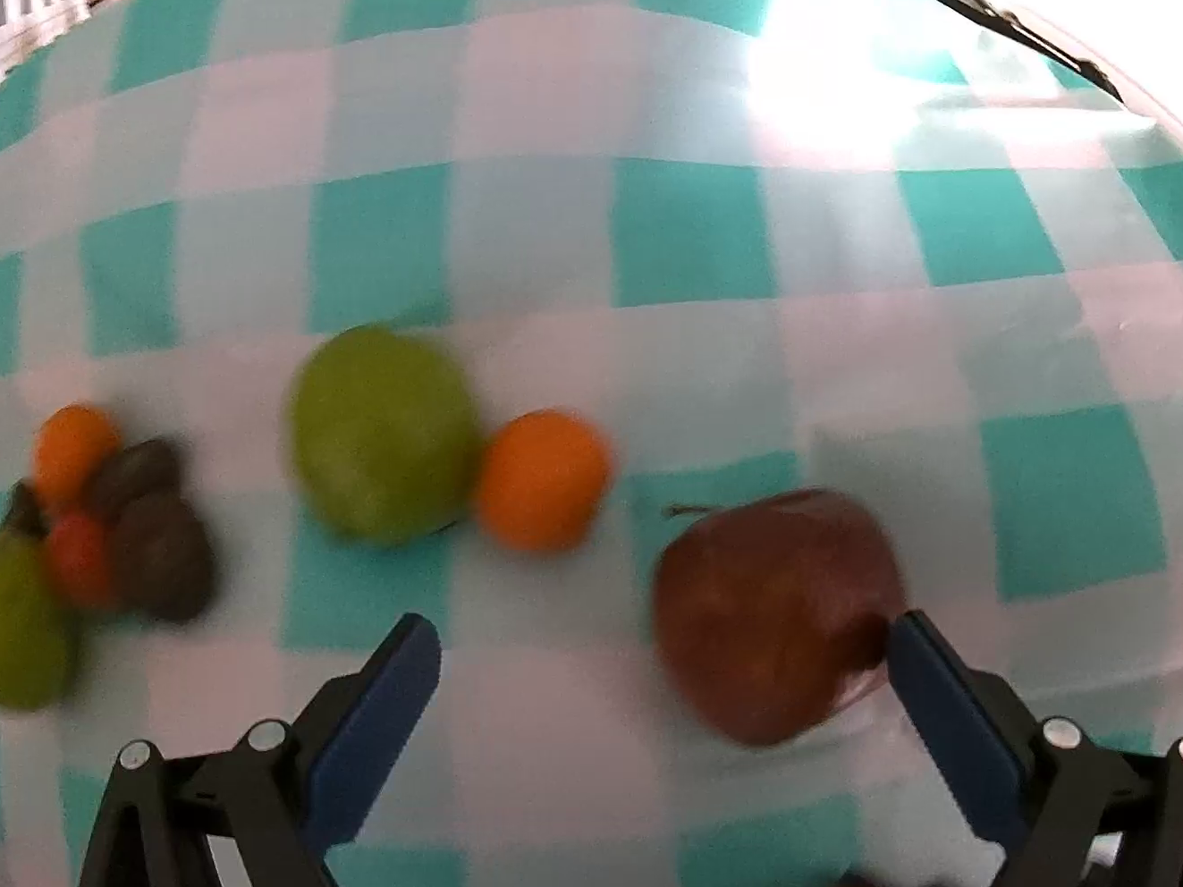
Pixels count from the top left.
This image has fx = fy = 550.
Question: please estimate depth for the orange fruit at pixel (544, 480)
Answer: 13.3 centimetres.

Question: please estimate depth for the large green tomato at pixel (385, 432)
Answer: 12.1 centimetres.

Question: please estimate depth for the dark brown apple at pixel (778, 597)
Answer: 10.7 centimetres.

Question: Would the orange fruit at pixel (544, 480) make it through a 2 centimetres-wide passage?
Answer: No.

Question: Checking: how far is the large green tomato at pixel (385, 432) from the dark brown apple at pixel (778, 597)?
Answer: 9.7 centimetres.

